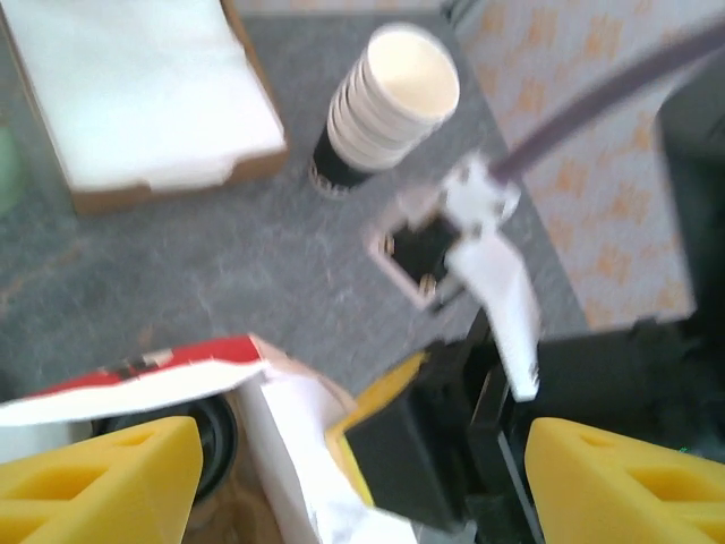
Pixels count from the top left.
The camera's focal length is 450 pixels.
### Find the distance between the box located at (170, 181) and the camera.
Estimated at 40.9cm.

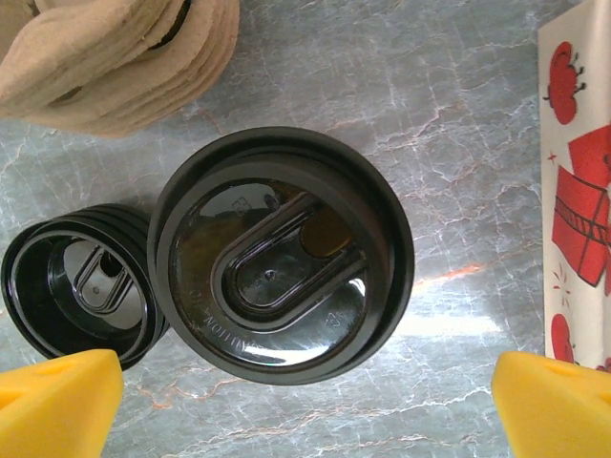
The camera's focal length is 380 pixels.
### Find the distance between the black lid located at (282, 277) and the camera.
Estimated at 11.6cm.

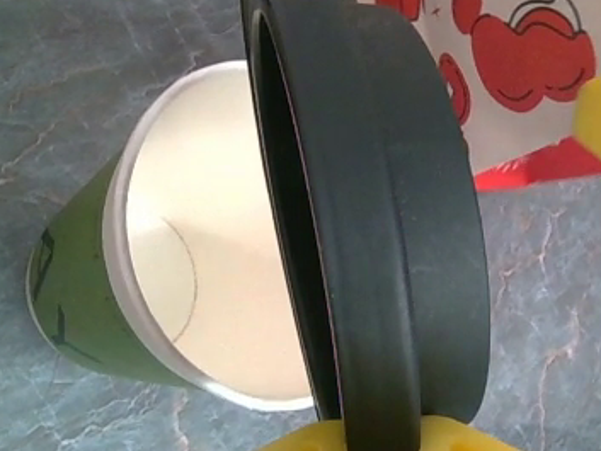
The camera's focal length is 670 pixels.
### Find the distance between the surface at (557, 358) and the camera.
Estimated at 42.2cm.

